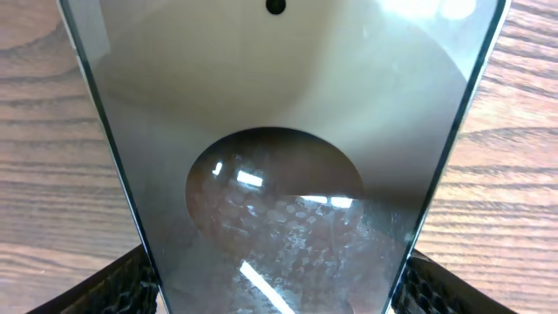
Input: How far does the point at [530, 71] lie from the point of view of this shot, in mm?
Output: 95 millimetres
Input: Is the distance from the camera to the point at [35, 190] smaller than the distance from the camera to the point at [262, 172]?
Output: No
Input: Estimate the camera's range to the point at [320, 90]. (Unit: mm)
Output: 56 millimetres
